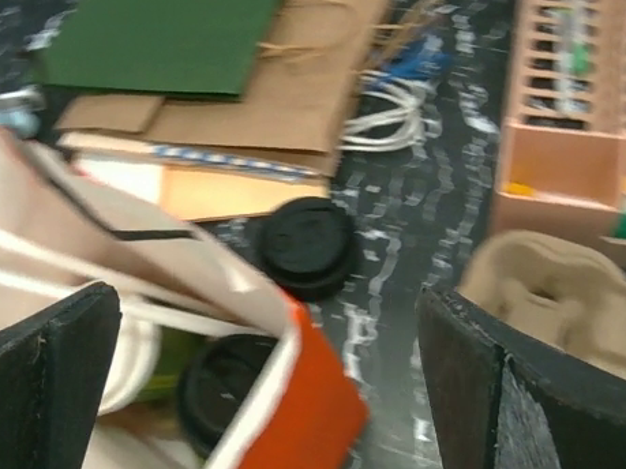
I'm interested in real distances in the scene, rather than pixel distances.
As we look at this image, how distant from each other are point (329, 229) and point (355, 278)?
0.051 m

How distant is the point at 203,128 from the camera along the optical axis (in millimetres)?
566

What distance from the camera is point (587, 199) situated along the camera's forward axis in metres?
0.496

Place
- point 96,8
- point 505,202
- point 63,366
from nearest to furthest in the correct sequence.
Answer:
point 63,366, point 505,202, point 96,8

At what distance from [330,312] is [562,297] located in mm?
182

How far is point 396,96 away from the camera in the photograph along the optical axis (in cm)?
58.8

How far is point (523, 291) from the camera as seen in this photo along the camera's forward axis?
17.82 inches

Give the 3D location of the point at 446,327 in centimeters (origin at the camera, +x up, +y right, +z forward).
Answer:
(-2.0, 2.8, 12.6)

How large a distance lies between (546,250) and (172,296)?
0.262 metres

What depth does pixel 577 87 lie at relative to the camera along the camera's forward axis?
1.837 feet

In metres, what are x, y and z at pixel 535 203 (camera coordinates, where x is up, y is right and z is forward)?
(0.022, 0.159, 0.429)

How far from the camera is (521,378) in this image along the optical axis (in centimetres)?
8.7

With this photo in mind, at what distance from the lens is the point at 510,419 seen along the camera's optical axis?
3.56 inches

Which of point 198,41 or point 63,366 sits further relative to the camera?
point 198,41

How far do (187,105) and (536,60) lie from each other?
346 millimetres

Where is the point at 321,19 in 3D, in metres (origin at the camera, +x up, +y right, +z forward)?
(0.223, 0.008, 0.611)

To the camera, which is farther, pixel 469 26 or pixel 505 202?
pixel 469 26

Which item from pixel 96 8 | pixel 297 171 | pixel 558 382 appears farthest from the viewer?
pixel 96 8

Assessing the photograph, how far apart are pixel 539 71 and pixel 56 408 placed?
1.848ft

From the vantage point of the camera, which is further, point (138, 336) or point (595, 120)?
point (595, 120)

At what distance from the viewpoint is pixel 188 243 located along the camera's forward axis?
0.268 metres

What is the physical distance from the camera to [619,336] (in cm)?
38.8

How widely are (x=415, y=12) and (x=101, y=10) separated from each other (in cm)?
36.1
